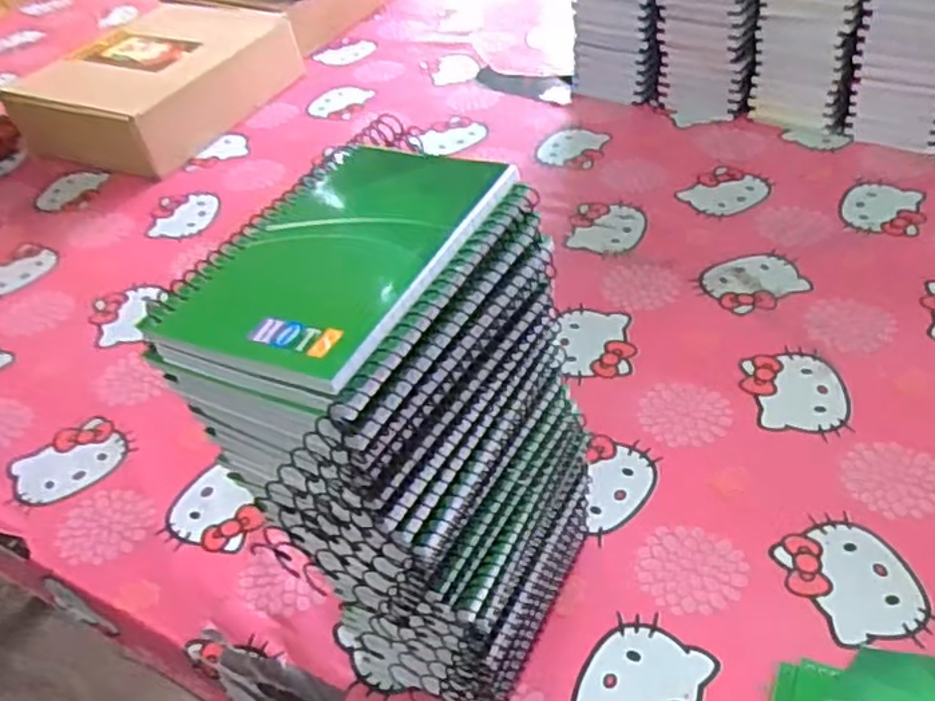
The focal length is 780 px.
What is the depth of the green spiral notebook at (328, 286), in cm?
29.4
